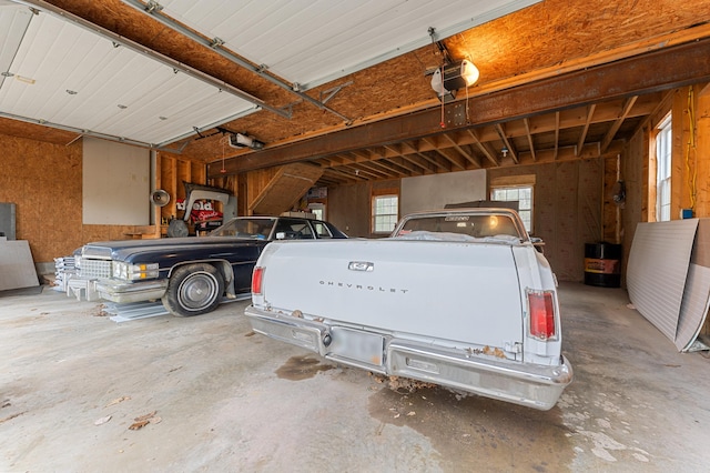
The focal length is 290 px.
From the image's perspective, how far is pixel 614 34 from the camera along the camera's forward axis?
304cm

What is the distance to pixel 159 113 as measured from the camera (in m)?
4.93

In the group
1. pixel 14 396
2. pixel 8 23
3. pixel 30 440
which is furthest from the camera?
pixel 8 23

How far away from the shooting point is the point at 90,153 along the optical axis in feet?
22.8

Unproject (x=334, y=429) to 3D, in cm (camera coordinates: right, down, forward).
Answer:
(-12, 115, 174)

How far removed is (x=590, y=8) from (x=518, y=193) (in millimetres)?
6438

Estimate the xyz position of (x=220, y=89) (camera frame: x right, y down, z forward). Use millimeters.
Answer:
(-1845, -2012, 3975)

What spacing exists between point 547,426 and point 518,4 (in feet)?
10.6

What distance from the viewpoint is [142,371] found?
2.46 metres

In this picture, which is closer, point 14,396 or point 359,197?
point 14,396

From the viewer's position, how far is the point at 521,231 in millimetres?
3244

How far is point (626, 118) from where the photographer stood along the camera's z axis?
5.36m

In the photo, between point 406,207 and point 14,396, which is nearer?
point 14,396

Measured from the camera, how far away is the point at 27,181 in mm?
6199

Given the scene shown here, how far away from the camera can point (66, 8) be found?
272 centimetres

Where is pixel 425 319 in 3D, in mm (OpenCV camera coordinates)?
(413, 484, 1702)

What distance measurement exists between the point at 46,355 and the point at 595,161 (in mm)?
10676

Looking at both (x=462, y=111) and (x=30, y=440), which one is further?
(x=462, y=111)

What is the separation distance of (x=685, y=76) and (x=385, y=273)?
4.17 metres

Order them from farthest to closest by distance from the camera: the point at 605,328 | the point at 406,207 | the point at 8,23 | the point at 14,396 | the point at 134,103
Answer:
the point at 406,207 > the point at 134,103 > the point at 605,328 > the point at 8,23 > the point at 14,396

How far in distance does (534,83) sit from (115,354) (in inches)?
231

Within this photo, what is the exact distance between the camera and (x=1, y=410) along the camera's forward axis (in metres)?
1.91

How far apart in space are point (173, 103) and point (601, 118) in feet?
23.6
